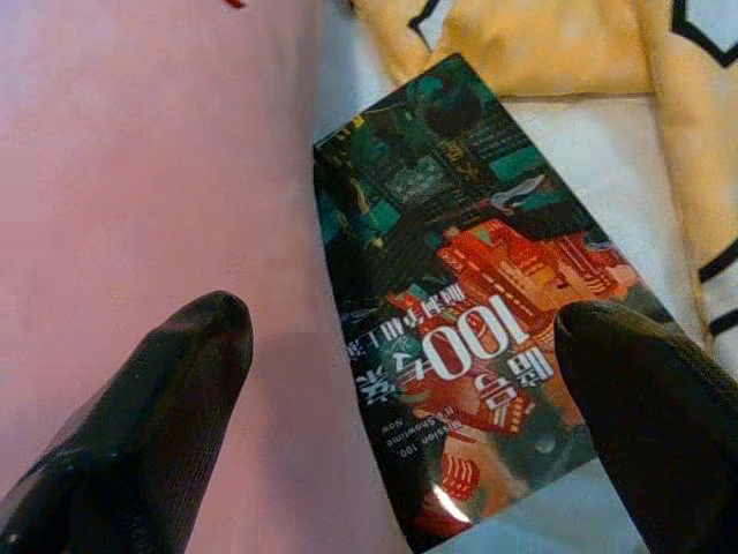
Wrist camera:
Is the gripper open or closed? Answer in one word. Open
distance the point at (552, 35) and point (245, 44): 5.9 inches
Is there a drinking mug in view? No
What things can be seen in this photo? Printed glossy item, pink fabric, yellow patterned fabric, white surface, black gripper fingers
